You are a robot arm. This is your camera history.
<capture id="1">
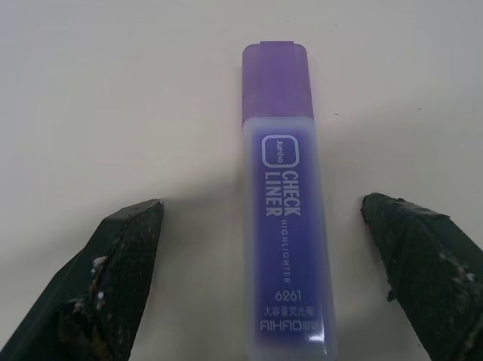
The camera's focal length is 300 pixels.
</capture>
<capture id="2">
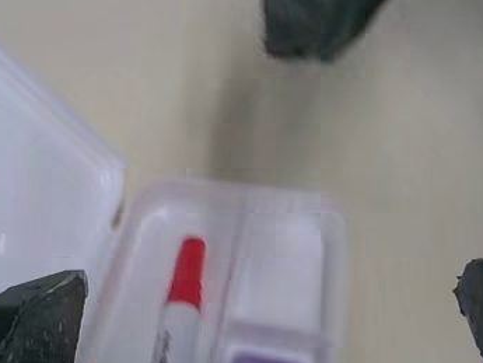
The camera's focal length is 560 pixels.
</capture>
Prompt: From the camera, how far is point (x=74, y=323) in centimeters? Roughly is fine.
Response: 9 centimetres

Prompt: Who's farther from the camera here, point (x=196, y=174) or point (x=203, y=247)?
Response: point (x=196, y=174)

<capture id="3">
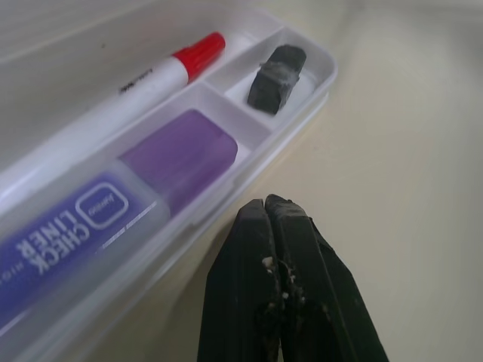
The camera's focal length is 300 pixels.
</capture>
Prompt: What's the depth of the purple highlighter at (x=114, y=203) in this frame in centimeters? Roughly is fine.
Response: 8 centimetres

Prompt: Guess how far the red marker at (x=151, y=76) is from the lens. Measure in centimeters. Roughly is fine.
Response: 12 centimetres

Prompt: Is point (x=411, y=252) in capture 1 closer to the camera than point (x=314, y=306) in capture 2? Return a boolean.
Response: true

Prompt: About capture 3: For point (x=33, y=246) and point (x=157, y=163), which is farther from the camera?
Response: point (x=157, y=163)

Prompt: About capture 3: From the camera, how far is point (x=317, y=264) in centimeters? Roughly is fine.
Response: 6 centimetres

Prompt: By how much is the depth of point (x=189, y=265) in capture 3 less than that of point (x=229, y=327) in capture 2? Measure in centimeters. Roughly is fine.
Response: 10 centimetres

